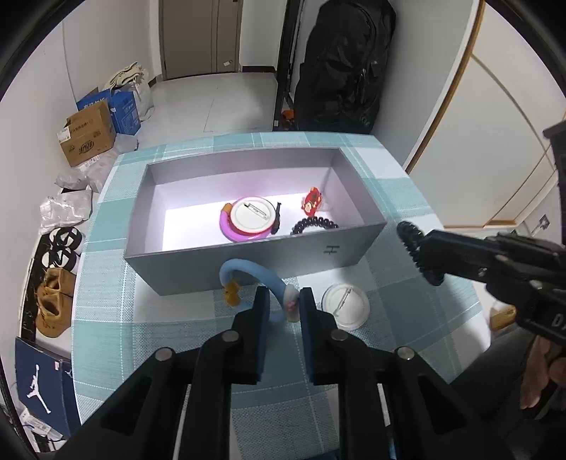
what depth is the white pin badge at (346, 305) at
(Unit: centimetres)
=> 17.0 centimetres
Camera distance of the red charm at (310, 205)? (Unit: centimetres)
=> 21.5 centimetres
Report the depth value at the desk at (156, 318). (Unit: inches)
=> 5.8 inches
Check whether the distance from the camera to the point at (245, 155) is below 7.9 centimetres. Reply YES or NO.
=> NO
